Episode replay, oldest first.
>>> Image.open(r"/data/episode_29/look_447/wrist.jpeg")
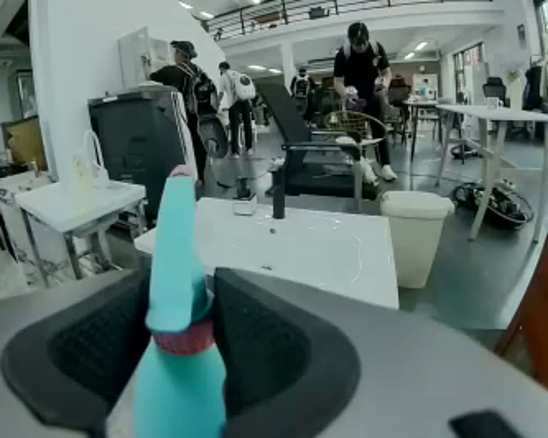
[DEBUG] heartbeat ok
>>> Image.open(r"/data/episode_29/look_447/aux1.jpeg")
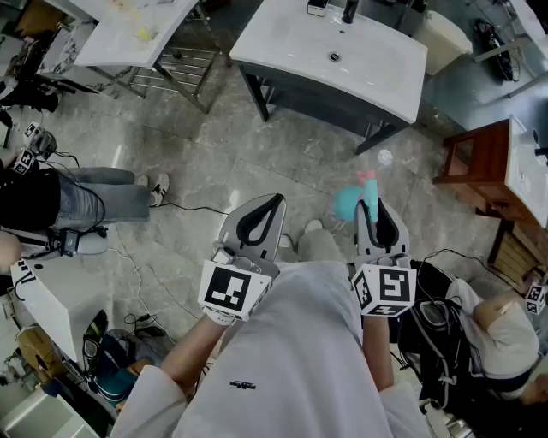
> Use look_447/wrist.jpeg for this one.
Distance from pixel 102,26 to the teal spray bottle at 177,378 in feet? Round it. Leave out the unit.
10
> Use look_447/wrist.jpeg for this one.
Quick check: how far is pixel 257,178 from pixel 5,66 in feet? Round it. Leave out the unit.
16
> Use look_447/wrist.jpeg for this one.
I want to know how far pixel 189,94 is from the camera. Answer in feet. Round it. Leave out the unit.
7
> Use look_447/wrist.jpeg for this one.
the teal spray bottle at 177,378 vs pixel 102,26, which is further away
pixel 102,26
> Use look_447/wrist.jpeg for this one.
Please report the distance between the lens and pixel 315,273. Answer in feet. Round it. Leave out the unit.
2
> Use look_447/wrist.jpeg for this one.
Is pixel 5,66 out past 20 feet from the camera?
no
